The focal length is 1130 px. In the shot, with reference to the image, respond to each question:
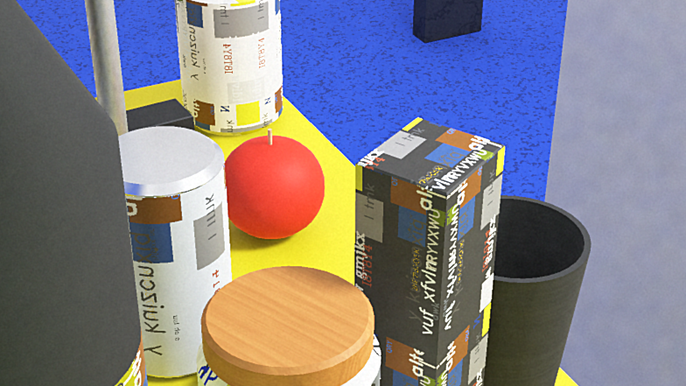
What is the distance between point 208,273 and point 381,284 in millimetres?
148

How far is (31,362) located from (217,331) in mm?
87

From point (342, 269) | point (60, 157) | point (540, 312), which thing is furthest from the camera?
point (342, 269)

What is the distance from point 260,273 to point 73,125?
13.3 centimetres

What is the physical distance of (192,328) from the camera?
58.7cm

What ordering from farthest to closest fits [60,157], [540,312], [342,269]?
[342,269] → [540,312] → [60,157]

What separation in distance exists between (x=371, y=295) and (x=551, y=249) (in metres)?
0.124

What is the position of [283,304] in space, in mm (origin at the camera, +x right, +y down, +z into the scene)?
(-22, 42, 427)

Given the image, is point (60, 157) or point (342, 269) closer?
point (60, 157)

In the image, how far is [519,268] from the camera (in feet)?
1.844

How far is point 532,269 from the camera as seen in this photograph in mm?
559

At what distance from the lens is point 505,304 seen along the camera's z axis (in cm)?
49.8

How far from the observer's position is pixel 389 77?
2.592m

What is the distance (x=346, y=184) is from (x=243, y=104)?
10.1 centimetres

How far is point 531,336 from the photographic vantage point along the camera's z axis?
510 millimetres

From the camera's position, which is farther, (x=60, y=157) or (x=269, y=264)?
(x=269, y=264)

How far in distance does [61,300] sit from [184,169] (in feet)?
0.722

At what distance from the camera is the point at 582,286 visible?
1.173 metres

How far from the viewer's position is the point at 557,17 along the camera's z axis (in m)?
2.887

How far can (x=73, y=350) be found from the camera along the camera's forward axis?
13.74 inches

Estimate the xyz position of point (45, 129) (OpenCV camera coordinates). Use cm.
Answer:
(-8.5, -1.8, 32.2)

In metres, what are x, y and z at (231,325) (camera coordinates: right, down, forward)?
(-0.041, 0.049, 0.417)
